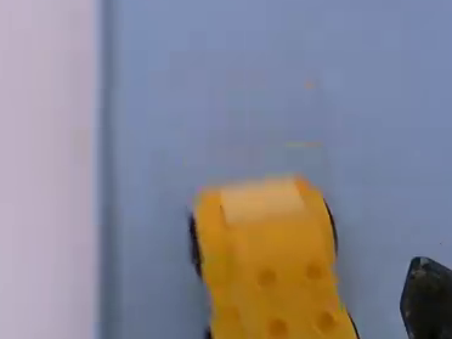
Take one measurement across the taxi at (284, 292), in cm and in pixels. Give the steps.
Actual size ≈ 4.6 cm
Endpoints: (210, 304), (335, 285)
Apparent size = √((335 − 210)² + (304 − 285)²) = 126 px
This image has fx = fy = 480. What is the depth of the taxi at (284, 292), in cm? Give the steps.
Depth = focal length × actual size / apparent size = 480 × 4.6 / 126 = 17.5 cm
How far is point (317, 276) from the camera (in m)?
0.166
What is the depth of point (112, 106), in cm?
25.0
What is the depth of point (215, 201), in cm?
20.1
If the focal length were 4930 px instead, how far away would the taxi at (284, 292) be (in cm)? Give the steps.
Depth = focal length × actual size / apparent size = 4930 × 4.6 / 126 = 180.0 cm
